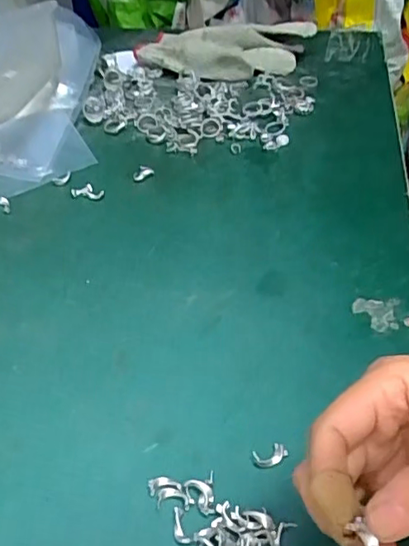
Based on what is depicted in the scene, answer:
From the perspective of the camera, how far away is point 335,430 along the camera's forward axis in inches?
8.35

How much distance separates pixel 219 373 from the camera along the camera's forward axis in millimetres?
367

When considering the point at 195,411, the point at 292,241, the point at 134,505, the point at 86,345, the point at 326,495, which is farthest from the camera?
the point at 292,241

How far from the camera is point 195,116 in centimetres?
58.1

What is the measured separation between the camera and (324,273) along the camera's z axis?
433 mm

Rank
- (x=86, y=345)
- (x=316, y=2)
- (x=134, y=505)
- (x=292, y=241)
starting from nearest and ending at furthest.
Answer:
1. (x=134, y=505)
2. (x=86, y=345)
3. (x=292, y=241)
4. (x=316, y=2)

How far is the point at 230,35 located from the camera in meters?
0.647

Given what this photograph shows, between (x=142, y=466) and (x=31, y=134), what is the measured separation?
0.360 meters

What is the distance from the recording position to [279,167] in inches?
20.69

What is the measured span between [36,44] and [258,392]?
419mm

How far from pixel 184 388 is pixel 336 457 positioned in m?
0.165

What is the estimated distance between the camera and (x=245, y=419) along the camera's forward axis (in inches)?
13.50

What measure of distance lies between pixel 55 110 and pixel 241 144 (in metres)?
0.191

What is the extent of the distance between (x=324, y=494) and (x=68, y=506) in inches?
6.65

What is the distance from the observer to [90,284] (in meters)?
0.425

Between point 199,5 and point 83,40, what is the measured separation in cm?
94.7

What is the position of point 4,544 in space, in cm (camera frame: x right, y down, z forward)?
(-10.8, 14.6, 28.5)

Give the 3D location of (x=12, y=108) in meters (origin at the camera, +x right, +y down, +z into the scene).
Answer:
(-0.208, -0.177, 0.602)

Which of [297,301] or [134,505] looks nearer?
[134,505]

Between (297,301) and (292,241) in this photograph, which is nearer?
(297,301)

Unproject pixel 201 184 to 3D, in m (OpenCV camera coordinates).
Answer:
(-0.003, -0.080, 0.516)

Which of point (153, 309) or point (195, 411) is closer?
point (195, 411)

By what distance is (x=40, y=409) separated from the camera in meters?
0.346
